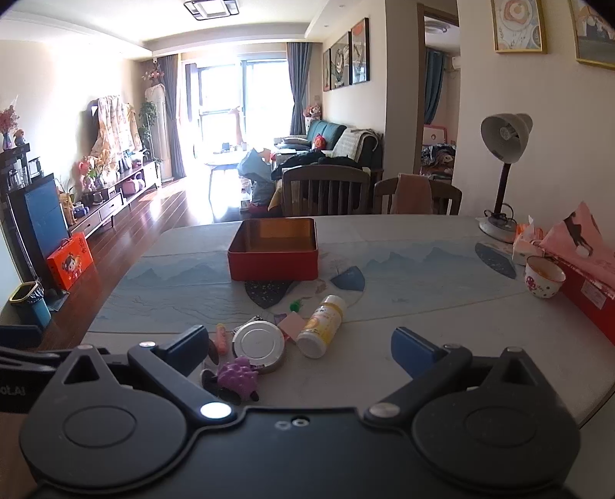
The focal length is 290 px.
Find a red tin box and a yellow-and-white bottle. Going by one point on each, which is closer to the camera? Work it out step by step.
Red tin box: at (270, 258), depth ≈ 54.6 cm
Yellow-and-white bottle: at (319, 331), depth ≈ 38.4 cm
Compare the depths: 38.4 < 54.6
Answer: yellow-and-white bottle
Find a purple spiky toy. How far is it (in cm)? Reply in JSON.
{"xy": [235, 376], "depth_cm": 31.3}
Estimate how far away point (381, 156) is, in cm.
220.1
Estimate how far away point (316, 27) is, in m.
2.939
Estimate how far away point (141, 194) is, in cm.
383.2
